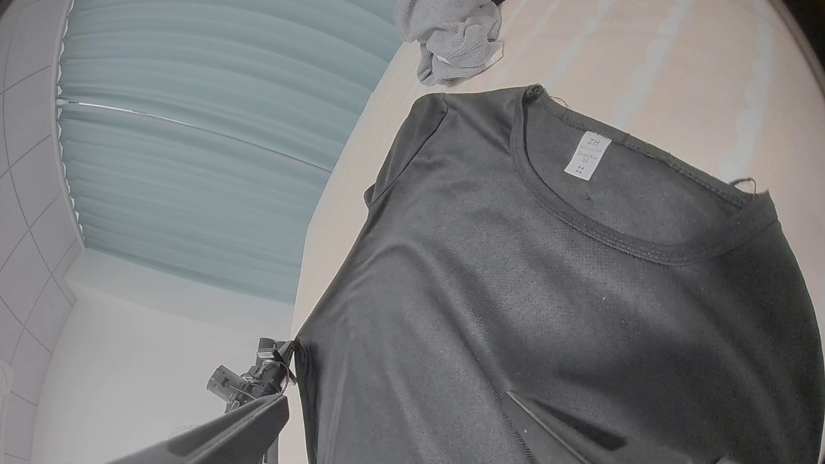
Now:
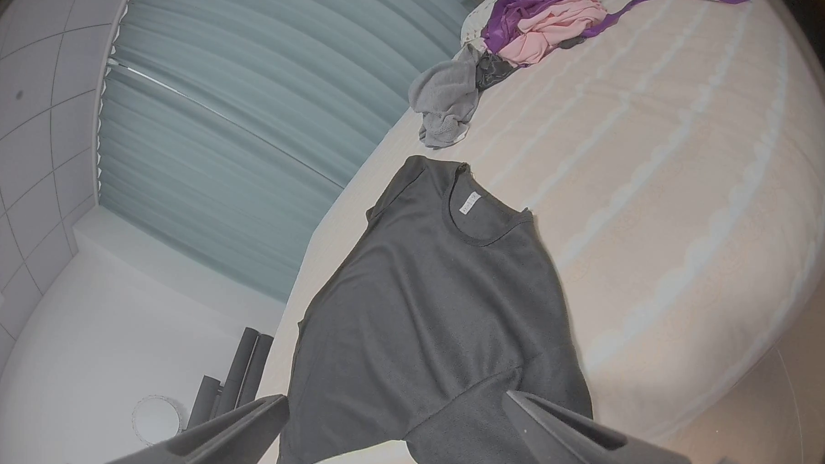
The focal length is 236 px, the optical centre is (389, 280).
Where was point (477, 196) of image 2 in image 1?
[602, 141]
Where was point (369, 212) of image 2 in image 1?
[368, 193]
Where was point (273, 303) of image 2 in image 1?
[284, 306]
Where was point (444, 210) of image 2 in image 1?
[524, 173]
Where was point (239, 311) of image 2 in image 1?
[251, 323]
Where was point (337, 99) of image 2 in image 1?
[306, 74]
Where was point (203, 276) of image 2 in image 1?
[207, 295]
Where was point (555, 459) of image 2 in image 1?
on the gripper
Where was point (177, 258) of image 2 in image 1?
[177, 282]
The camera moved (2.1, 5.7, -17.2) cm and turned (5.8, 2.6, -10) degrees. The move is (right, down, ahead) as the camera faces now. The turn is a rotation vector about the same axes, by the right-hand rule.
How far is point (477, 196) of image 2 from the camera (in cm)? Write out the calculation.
In image 1: (602, 141)
Lens distortion: too large to triangulate
Estimated depth ≈ 28.3 cm
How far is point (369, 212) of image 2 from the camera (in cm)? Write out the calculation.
In image 1: (368, 193)
Lens distortion: small
With the camera's turn undone = (368, 193) rotated by (-5.8, -2.6, 10) degrees = (371, 216)
Disparity in y = 216 − 212 = 4 px, too small to triangulate
Estimated depth ≈ 51.9 cm
